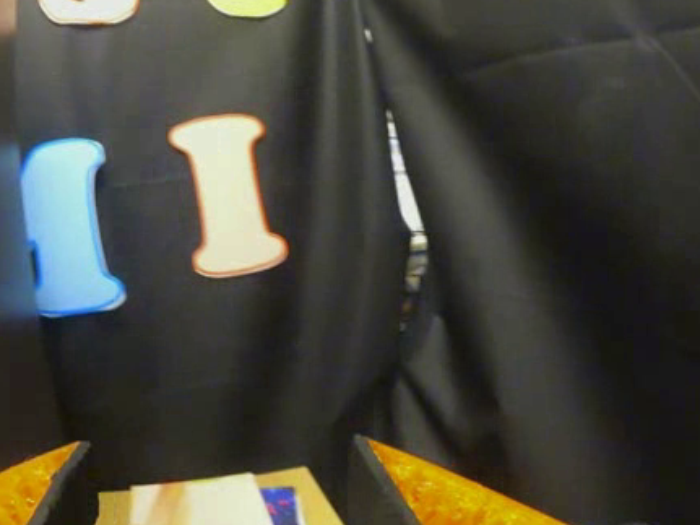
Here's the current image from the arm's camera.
> Can you tell how far point x=111, y=187 is from the camera (inches)?
29.6
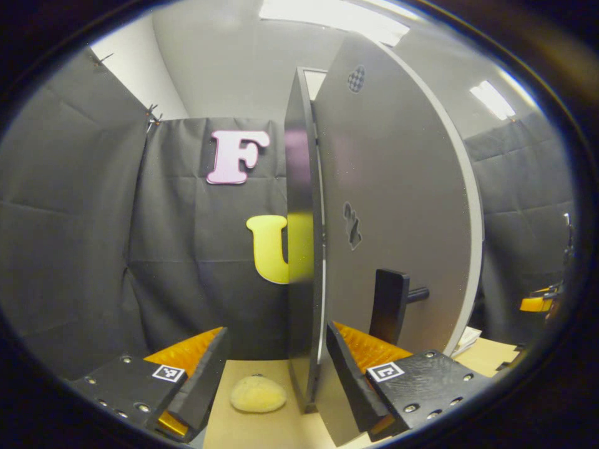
> Can you tell how far point x=194, y=180 is from the camera (inches)?
29.5
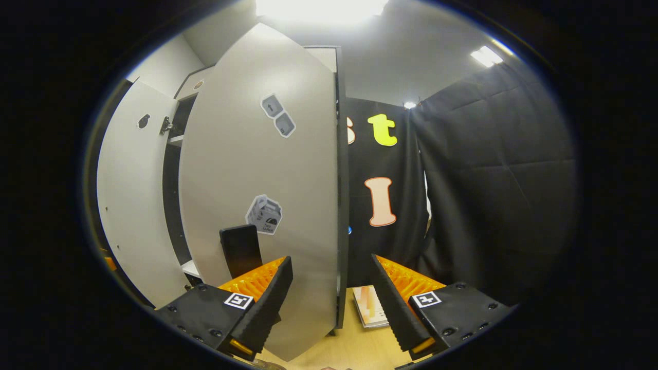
> Can you tell how far point x=413, y=103 is from the camera (inches)?
40.2
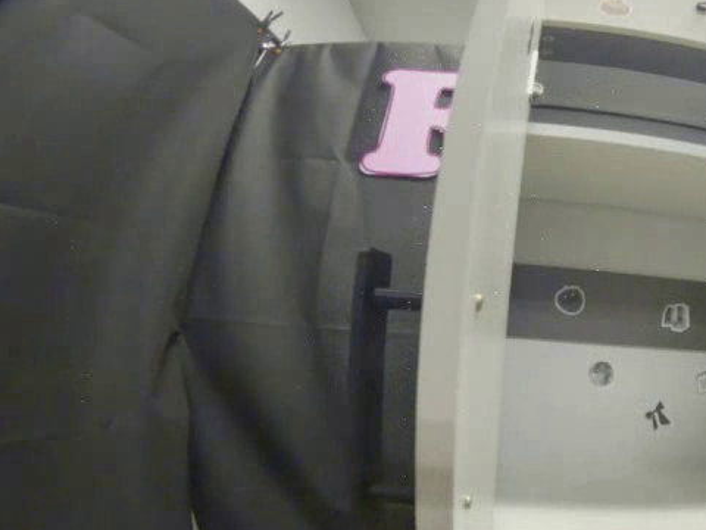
> Can you tell how far point x=416, y=5 is from the camera (inches)?
97.6
